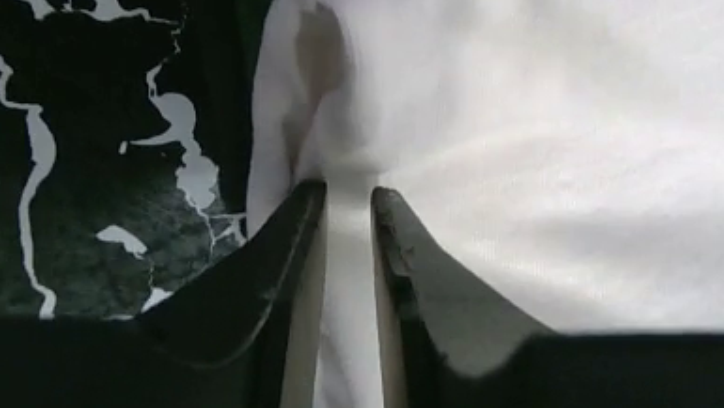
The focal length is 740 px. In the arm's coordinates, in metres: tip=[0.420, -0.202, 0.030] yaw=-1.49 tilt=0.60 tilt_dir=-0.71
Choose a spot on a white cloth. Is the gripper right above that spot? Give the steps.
White cloth: pixel (645, 74)
Going straight down, the gripper lands at: (345, 205)
Gap right in the picture ≈ 0.067 m
Gap up in the picture ≈ 0.021 m
Picture right, in the arm's axes = (cos(yaw), sin(yaw)) = (cos(-1.49), sin(-1.49)) = (0.081, -0.997)
Picture up, in the arm's axes = (-sin(yaw), cos(yaw)) = (0.997, 0.081)
Move = gap right · picture right + gap up · picture up = 0.067 · (0.081, -0.997) + 0.021 · (0.997, 0.081) = (0.026, -0.065) m
Goal = tip + move = (0.420, -0.202) + (0.026, -0.065) = (0.446, -0.267) m
Length of the move = √(0.026² + (-0.065)²) = 0.070 m
Lined up (within 0.02 m)? 0.070 ≥ 0.02, so no
